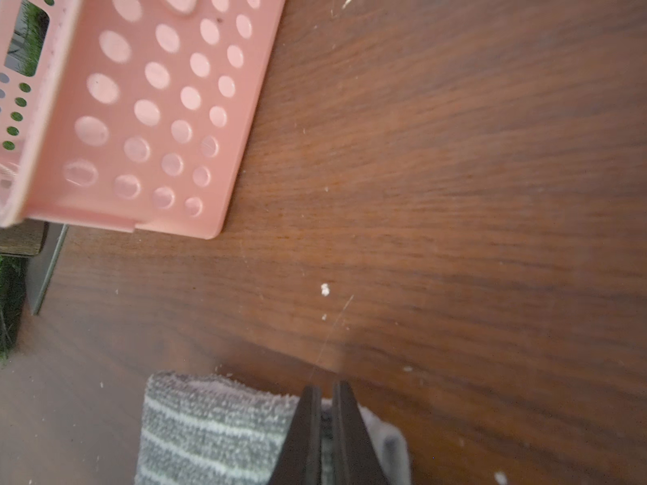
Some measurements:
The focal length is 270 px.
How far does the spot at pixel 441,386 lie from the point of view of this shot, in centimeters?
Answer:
approximately 9.2 cm
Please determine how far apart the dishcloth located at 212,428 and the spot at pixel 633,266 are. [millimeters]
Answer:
approximately 149 mm
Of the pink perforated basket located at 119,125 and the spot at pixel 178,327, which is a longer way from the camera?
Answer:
the spot at pixel 178,327
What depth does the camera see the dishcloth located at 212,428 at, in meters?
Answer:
approximately 0.112 m
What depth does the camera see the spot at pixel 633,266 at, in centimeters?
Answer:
approximately 7.4 cm
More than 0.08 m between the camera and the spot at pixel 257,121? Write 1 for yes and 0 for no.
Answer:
1
